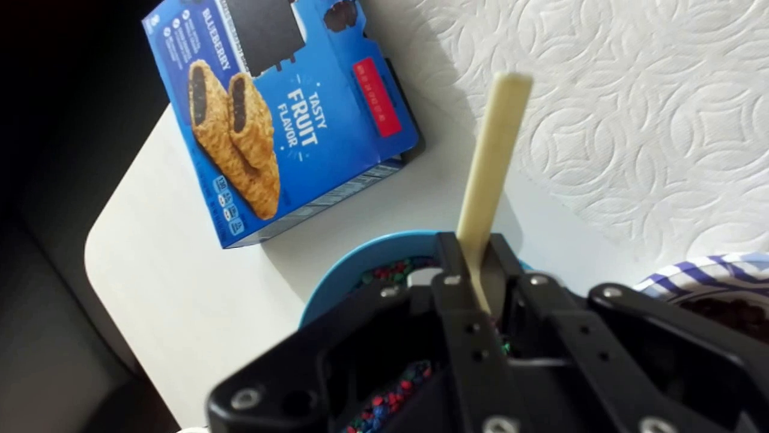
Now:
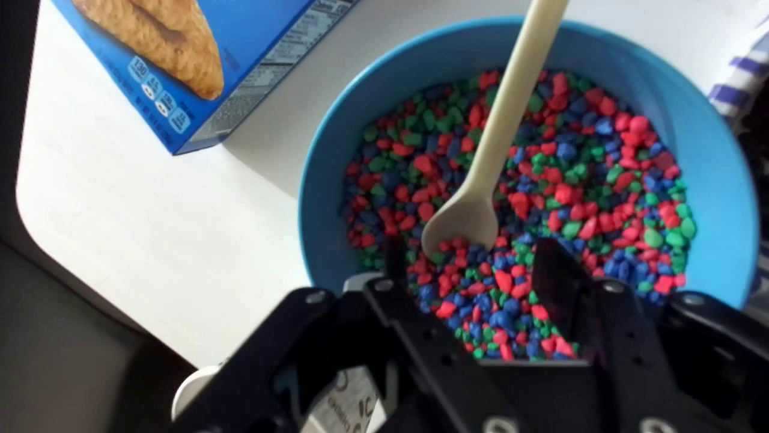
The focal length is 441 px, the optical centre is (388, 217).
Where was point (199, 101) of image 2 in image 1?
[255, 218]
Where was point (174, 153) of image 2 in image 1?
[224, 247]
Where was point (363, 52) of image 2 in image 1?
[382, 211]
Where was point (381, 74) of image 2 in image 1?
[382, 244]
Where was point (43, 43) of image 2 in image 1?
[156, 136]
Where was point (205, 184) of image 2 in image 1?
[237, 269]
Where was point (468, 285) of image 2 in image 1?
hidden
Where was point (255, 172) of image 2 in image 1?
[278, 272]
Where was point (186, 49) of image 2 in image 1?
[258, 182]
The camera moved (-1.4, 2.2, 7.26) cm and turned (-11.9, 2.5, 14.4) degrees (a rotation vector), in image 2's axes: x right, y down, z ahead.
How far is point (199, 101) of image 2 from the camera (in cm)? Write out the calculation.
In image 1: (255, 218)
Lens distortion: small
Without the rotation = (255, 218) rotated by (11.9, -2.5, -14.4) degrees = (225, 162)
Disparity in y = 162 − 101 = 61 px
Pixels from centre = 162 − 217 = -55 px
Depth = (focal length × move down − pixels from centre × move ahead) ÷ disparity = (441 × 2.2 − (-55) × 7.26) ÷ 61 = (970.2 − (-399.3)) ÷ 61 = 1369.5 ÷ 61 = 22.5 cm
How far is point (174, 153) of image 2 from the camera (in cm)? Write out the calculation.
In image 1: (224, 247)
Lens distortion: small
Without the rotation = (224, 247) rotated by (11.9, -2.5, -14.4) degrees = (204, 199)
Disparity in y = 199 − 153 = 46 px
Pixels from centre = 199 − 217 = -18 px
Depth = (focal length × move down − pixels from centre × move ahead) ÷ disparity = (441 × 2.2 − (-18) × 7.26) ÷ 46 = (970.2 − (-130.68)) ÷ 46 = 1100.88 ÷ 46 = 23.9 cm
